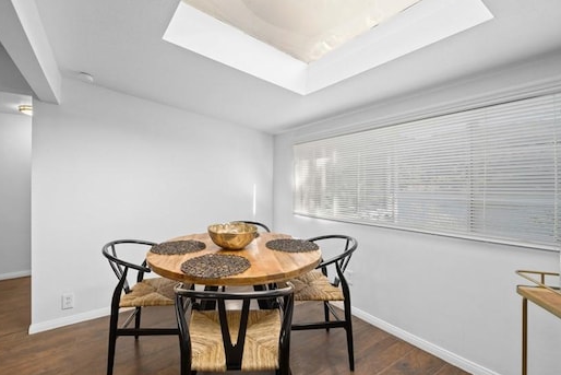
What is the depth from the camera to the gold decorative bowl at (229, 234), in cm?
171.6
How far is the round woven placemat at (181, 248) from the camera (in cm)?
179.0
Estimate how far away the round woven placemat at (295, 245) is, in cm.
187.4
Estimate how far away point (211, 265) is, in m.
1.386
